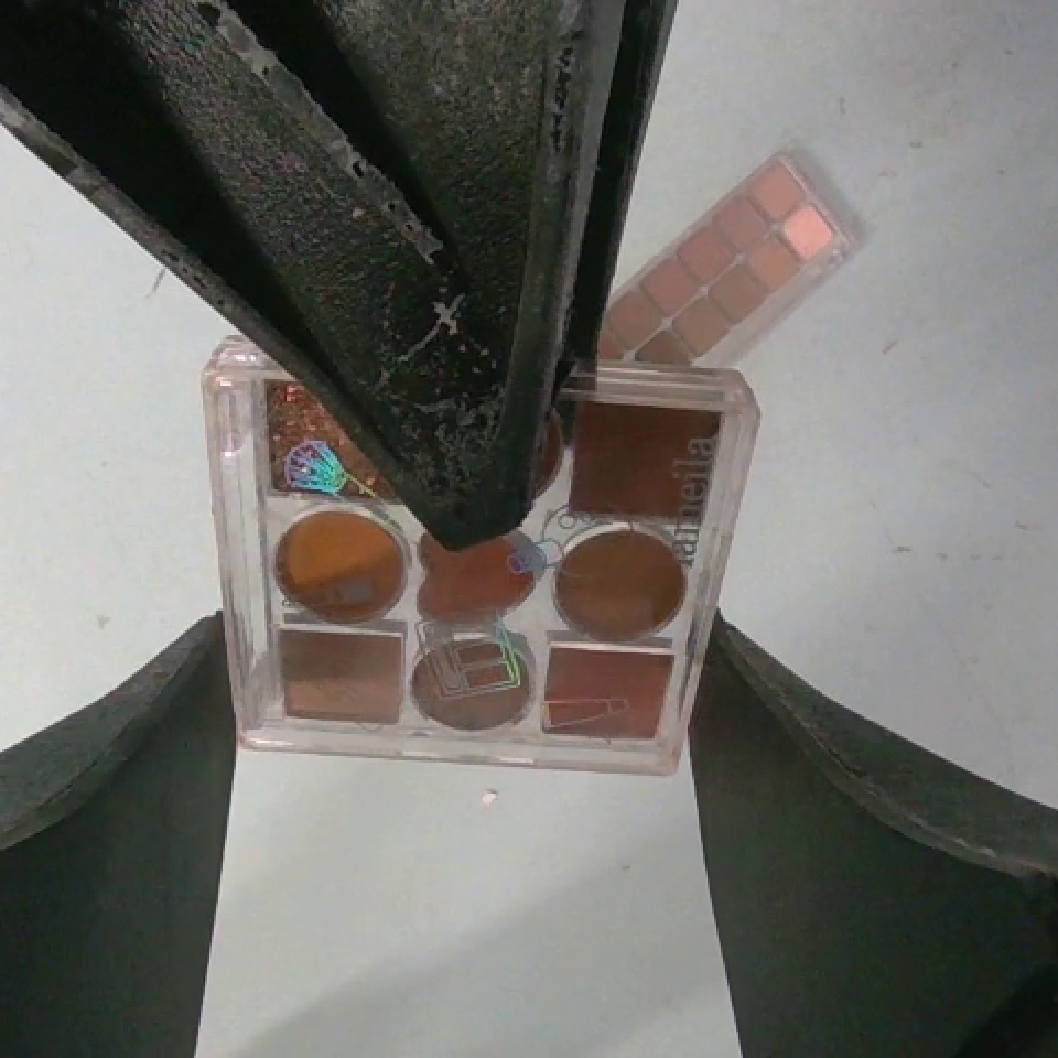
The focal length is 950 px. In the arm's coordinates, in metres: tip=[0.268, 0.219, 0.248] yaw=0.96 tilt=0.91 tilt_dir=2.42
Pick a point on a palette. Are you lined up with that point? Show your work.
Palette: pixel (508, 651)
Where the gripper would land if it went straight down: (469, 636)
Offset right in the image ≈ 0.004 m
Offset up in the image ≈ -0.001 m
Image right, in the arm's axes = (cos(yaw), sin(yaw)) = (cos(0.96), sin(0.96)) = (0.574, 0.819)
Image up, in the arm's axes = (-sin(yaw), cos(yaw)) = (-0.819, 0.574)
Move = offset right * image right + offset up * image up = 0.004 * (0.574, 0.819) + (-0.001) * (-0.819, 0.574) = (0.003, 0.003) m
New position = tip + move = (0.268, 0.219) + (0.003, 0.003) = (0.271, 0.222) m
Distance to move = sqrt(0.003^2 + 0.003^2) = 0.004 m
Lined up (within 0.02 m)? 0.004 < 0.02, so yes
